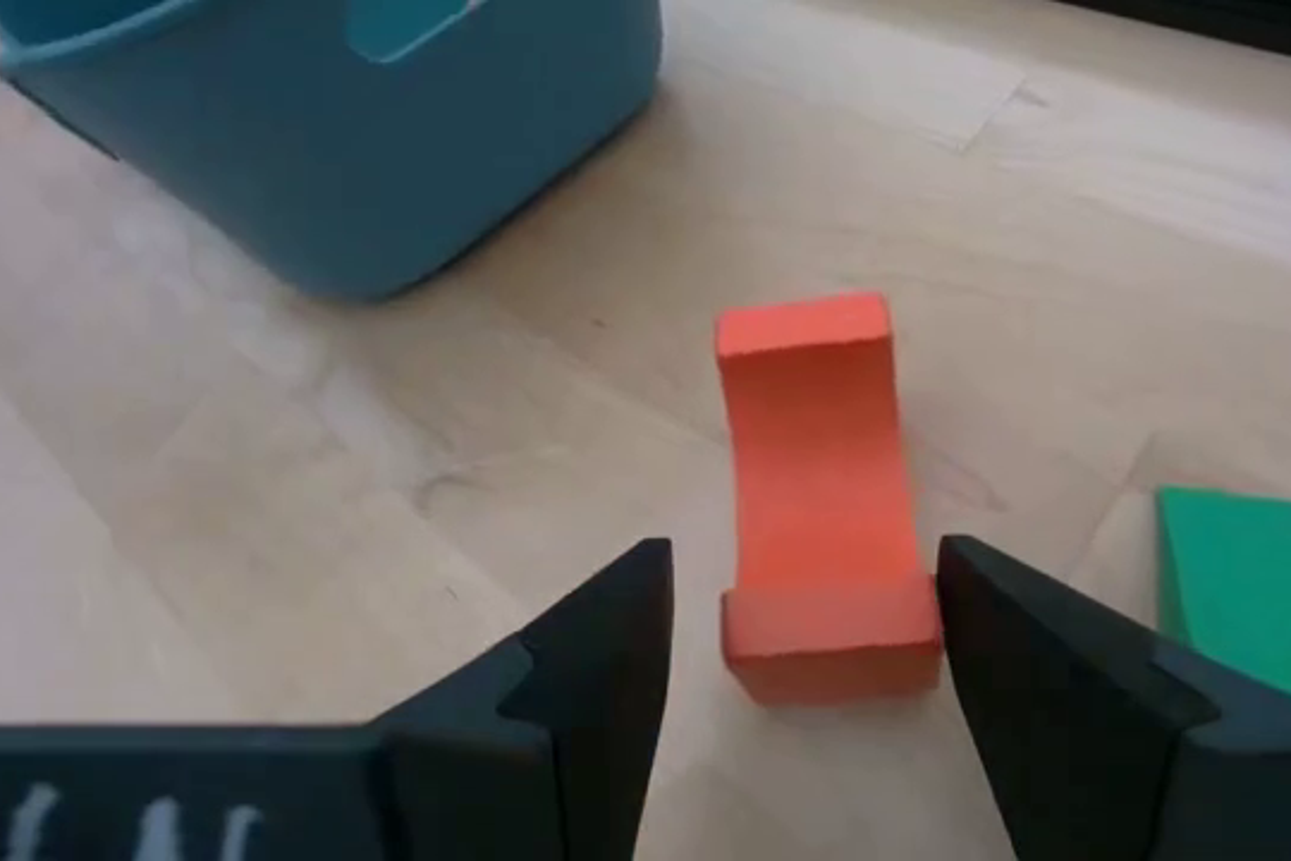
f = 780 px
Q1. I need the length of the red-orange arch-shaped block seen at (814, 489). Roughly is fine.
A1. ~63mm

Q2. How wide is the red-orange arch-shaped block seen at (814, 489) where the fingers would close on it? Roughly is fine.
A2. ~28mm

Q3. Distance of the red-orange arch-shaped block seen at (814, 489) from the lens? Roughly is fine.
A3. ~127mm

Q4. Say the depth of the green block seen at (1287, 596). Roughly is fine.
A4. ~109mm

